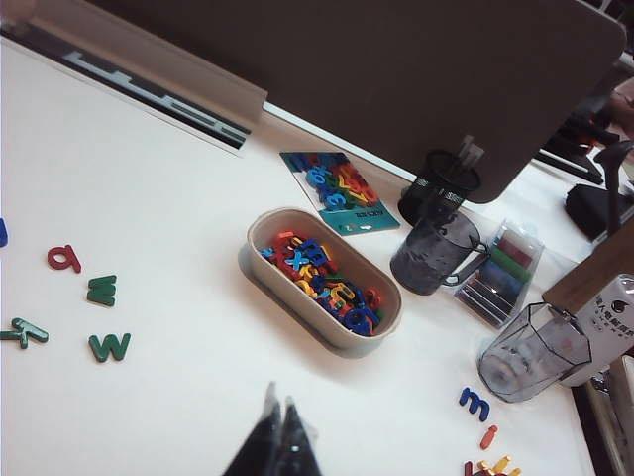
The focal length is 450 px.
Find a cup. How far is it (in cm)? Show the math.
Position in the image: (441, 242)
Opposite edges: (406, 287), (470, 222)
Size in the image = √((470 - 406)² + (287 - 222)²) = 91 px
Real size ≈ 11.8 cm
Depth = focal length · real size / size in the image = 450 · 11.8 / 91 = 58.4 cm
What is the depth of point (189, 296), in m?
0.45
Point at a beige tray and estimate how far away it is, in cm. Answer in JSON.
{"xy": [358, 270], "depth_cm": 53.3}
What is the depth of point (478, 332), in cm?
59.2
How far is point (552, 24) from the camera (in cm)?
59.2
